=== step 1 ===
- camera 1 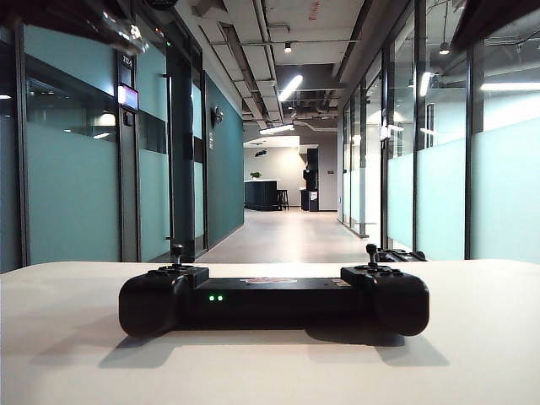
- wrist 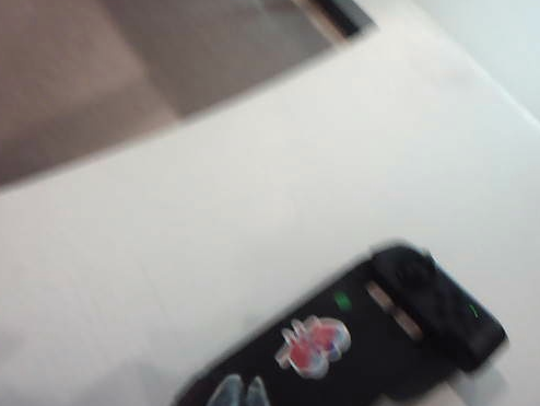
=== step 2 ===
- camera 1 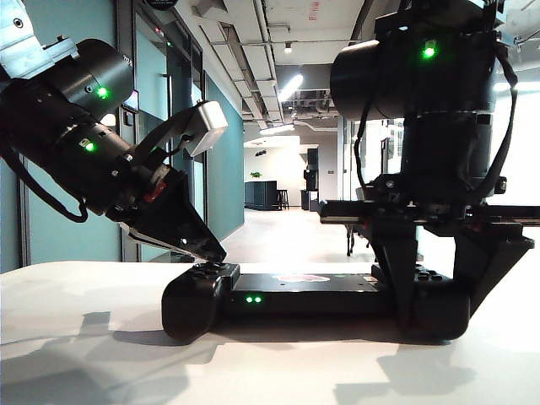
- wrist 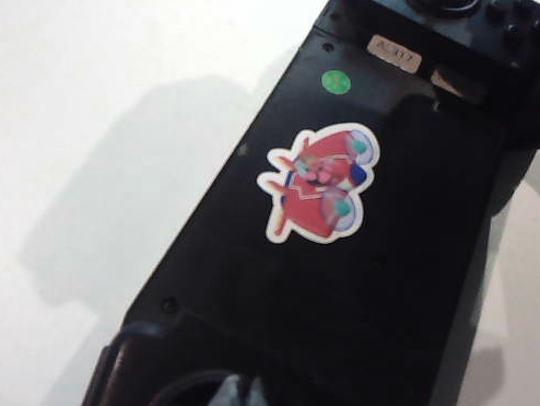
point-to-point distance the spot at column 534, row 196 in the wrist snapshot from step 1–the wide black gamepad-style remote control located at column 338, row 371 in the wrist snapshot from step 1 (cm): 29.0
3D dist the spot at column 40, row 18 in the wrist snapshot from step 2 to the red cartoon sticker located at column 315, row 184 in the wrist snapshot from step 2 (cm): 11.9
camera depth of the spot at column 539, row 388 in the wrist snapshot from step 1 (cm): 36.7
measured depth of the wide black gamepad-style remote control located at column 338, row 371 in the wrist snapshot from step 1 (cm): 30.9
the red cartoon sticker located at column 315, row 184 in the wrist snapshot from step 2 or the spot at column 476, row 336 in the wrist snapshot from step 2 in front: red cartoon sticker located at column 315, row 184 in the wrist snapshot from step 2
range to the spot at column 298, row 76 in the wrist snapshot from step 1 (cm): 49.0
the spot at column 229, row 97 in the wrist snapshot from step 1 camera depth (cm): 140.3
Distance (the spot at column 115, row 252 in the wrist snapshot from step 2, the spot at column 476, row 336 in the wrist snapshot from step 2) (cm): 12.4
